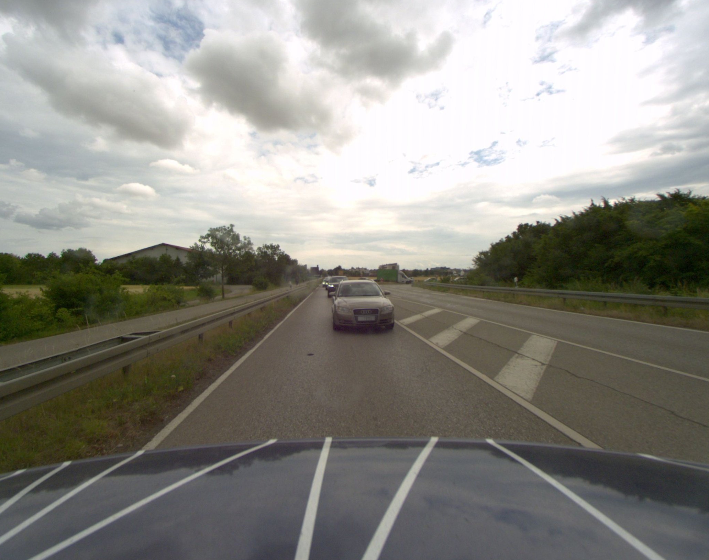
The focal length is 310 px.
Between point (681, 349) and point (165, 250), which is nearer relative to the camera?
point (681, 349)

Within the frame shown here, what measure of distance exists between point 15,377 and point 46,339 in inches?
189

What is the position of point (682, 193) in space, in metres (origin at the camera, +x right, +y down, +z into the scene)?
(22.18, -5.87, 23.46)

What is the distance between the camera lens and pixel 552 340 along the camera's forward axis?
7981 millimetres

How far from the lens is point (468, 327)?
10012 millimetres

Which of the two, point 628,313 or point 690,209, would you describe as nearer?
point 628,313

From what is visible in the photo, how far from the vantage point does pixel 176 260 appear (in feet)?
202

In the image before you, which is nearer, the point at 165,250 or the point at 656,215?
the point at 656,215

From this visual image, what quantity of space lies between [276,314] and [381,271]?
5713 centimetres

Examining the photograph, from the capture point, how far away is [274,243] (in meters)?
62.5

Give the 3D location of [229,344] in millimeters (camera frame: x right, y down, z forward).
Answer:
(-2660, 1355, 6349)

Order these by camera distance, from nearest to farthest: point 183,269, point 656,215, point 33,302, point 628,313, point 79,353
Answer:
point 79,353, point 33,302, point 628,313, point 656,215, point 183,269

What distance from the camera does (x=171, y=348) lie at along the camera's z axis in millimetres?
4810

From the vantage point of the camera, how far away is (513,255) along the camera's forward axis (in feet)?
114

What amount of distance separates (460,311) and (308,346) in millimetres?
9115

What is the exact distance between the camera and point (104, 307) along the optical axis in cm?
1179

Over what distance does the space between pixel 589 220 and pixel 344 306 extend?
21.9 meters

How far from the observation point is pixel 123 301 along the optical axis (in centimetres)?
1309

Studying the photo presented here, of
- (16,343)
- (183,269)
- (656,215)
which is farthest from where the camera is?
(183,269)

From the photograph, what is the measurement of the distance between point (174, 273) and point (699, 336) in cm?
7130

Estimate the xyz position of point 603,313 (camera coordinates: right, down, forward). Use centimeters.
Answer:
(861, 119, 1177)

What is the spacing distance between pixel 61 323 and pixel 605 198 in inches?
1278

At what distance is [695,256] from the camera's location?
1867 centimetres
